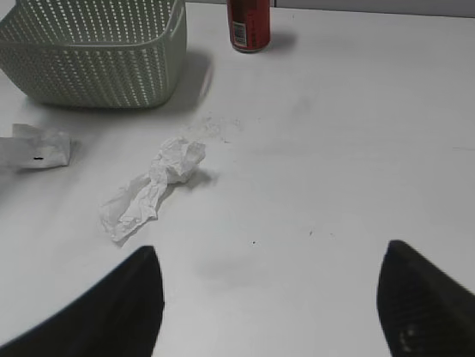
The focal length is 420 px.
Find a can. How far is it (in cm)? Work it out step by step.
Pixel: (248, 21)
Edge pixels: (229, 26), (269, 25)
Size in pixels = √((269 - 229)² + (26 - 25)²) = 40 px
Physical size ≈ 5.2 cm
Distance = focal length × physical size / size in pixels = 420 × 5.2 / 40 = 54.6 cm
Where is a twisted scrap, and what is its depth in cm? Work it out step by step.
Pixel: (150, 188)
Edge pixels: (108, 234), (198, 142)
Size in pixels = √((198 - 108)² + (234 - 142)²) = 129 px
Physical size ≈ 11.9 cm
Distance = focal length × physical size / size in pixels = 420 × 11.9 / 129 = 38.7 cm
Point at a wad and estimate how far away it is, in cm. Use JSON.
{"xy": [35, 145], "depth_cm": 44.0}
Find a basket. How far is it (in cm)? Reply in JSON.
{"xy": [95, 61], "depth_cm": 41.8}
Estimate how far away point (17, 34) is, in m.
0.486
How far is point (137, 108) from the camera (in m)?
0.498
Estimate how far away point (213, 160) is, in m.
0.441
